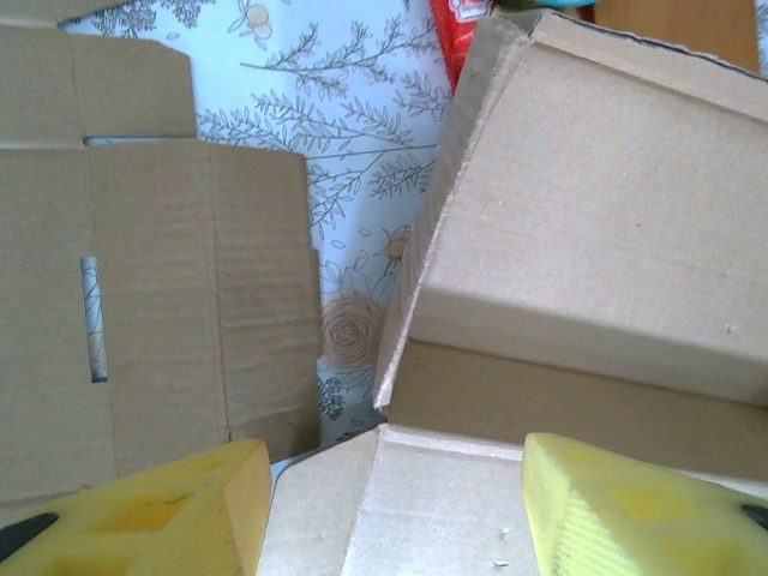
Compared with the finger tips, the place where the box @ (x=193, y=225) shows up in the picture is higher.
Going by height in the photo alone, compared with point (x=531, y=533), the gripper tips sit higher.
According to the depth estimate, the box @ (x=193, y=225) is 20.8 cm from the camera.
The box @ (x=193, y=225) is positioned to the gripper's left.
